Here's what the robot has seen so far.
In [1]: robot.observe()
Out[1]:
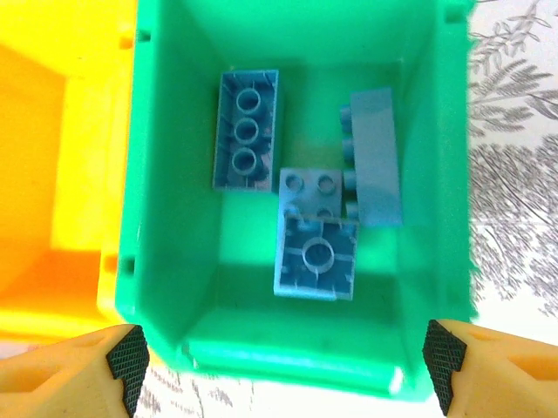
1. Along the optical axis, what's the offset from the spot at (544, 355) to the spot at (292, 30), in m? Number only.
0.087
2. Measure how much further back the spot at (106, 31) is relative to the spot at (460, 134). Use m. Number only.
0.065
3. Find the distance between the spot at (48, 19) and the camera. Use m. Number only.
0.166
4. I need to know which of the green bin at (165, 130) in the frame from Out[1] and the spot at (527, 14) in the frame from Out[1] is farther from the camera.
spot at (527, 14) in the frame from Out[1]
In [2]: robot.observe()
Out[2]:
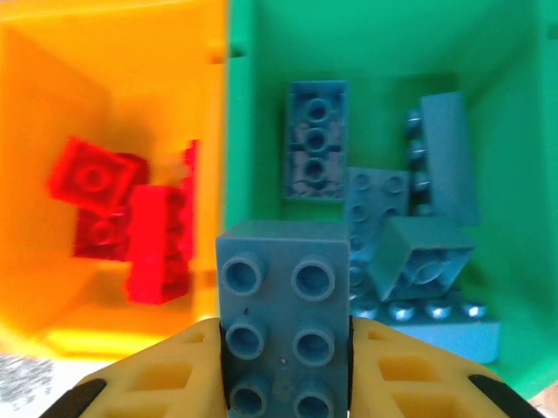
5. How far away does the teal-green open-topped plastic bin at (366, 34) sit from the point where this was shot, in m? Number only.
0.159
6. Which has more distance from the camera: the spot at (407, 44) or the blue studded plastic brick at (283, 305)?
spot at (407, 44)
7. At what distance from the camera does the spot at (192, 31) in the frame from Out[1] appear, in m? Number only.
0.153
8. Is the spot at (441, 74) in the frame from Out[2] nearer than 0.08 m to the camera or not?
No.
